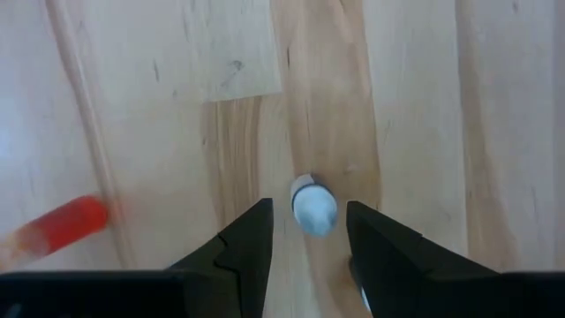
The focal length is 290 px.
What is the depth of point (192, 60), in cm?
13.6
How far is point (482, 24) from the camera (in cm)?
13.5
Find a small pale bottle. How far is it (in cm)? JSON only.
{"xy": [313, 205], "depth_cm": 10.9}
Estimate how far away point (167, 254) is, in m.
0.151
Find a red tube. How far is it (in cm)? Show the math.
Position in the image: (61, 224)
Edge pixels: (42, 215), (59, 250)
Size in pixels = sqrt((59 - 42)^2 + (250 - 215)^2) = 39 px
True size: about 1.7 cm
Depth = focal length * true size / size in pixels = 290 * 1.7 / 39 = 12.6 cm
